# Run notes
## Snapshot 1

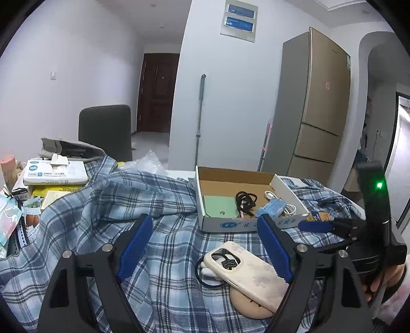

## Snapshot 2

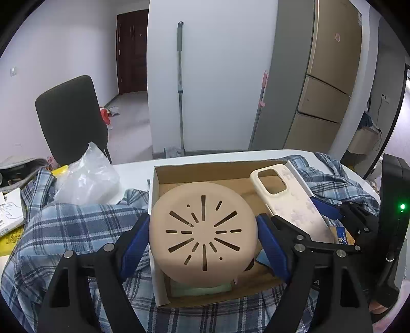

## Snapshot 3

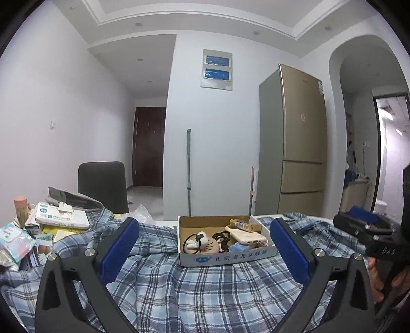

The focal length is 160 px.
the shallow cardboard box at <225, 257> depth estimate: 0.30 m
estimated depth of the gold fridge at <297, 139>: 1.05 m
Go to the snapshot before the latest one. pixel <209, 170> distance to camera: 0.25 m
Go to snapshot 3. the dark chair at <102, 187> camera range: 0.89 m
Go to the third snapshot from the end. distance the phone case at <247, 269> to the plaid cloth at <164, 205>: 0.18 m
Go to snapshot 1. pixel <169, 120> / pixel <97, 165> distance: 3.73 m
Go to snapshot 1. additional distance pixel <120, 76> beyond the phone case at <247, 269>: 2.06 m
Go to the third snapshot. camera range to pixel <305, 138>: 1.06 m
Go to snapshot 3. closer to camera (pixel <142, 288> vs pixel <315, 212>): Pixel <142, 288>
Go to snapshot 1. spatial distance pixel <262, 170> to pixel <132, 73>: 3.32 m
